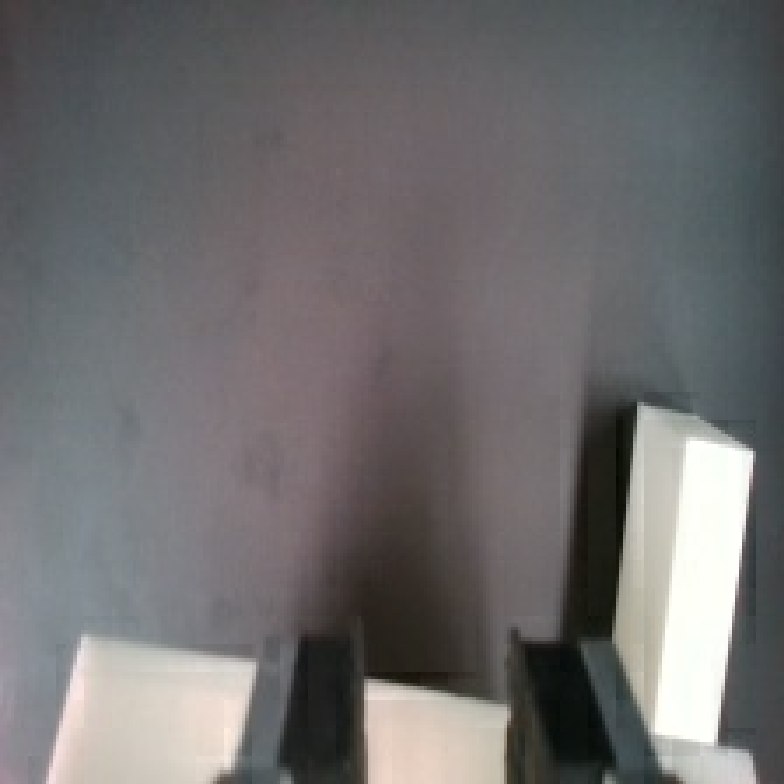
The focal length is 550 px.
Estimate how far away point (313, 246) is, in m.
0.177
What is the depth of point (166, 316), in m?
0.177
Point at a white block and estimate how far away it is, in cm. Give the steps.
Pixel: (691, 484)
Edges: (622, 567), (736, 581)
Span in the image = √((736 - 622)² + (581 - 567)²) = 115 px
Actual span ≈ 3.4 cm
Distance from the camera = focal length × actual span / span in the image = 550 × 3.4 / 115 = 16.3 cm
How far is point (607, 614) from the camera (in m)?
0.193
